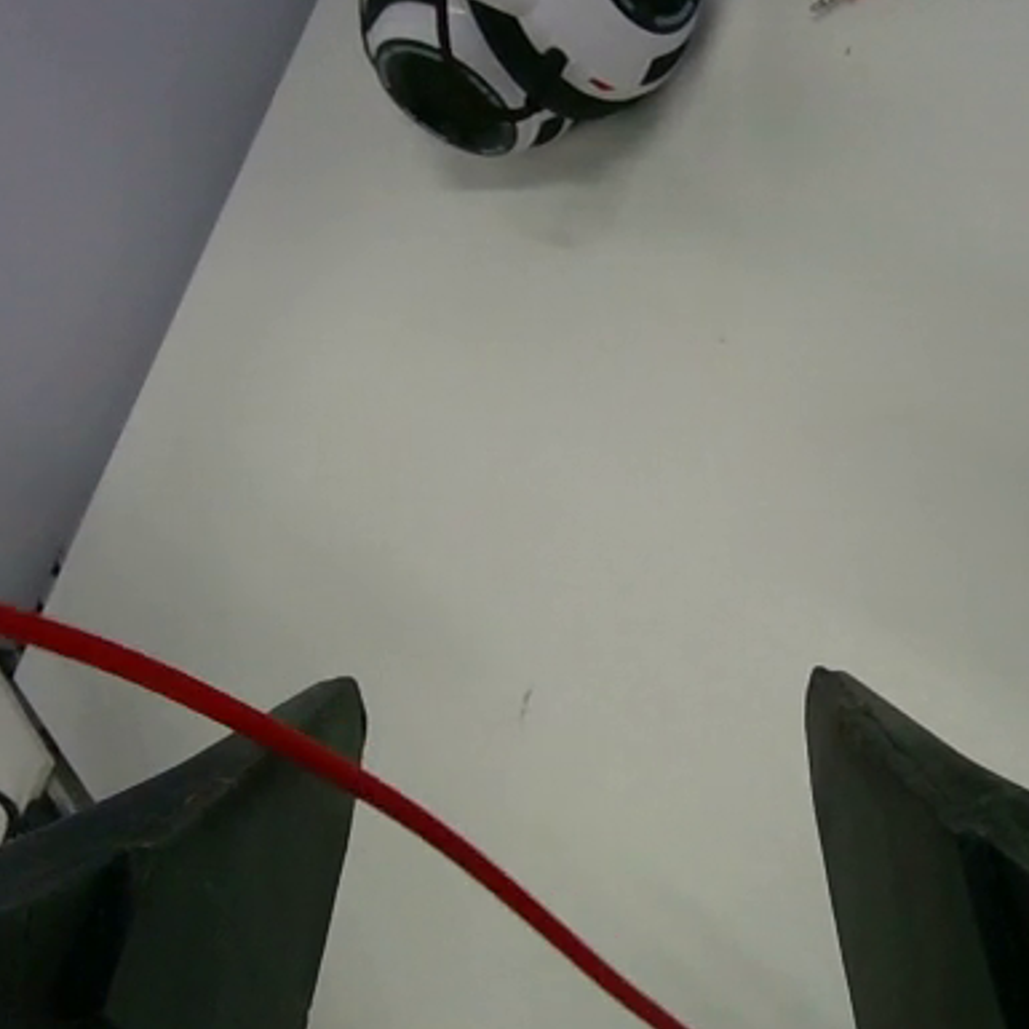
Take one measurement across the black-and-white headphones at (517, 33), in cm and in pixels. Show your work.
True size ≈ 13.3 cm
Endpoints: (364, 33), (690, 33)
Size in pixels = 690 − 364 = 326 px
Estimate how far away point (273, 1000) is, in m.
0.109
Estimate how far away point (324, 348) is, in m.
0.548
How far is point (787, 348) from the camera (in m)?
0.355
